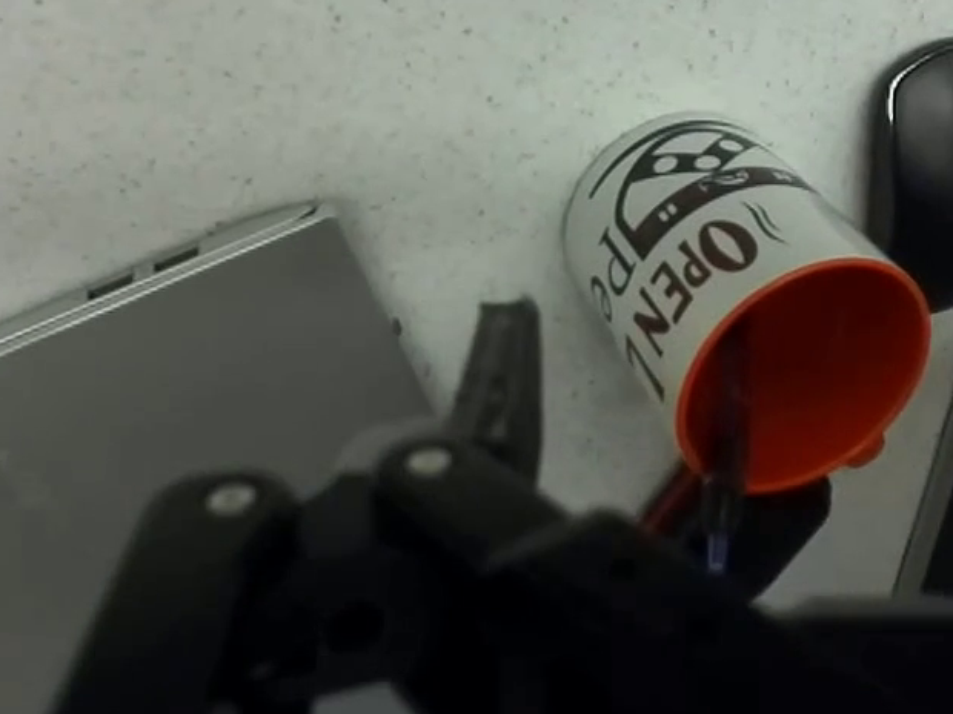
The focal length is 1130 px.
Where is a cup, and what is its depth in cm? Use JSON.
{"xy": [717, 254], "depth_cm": 31.4}
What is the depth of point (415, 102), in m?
0.341
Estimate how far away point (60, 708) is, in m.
0.084
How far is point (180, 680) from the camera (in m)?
0.085
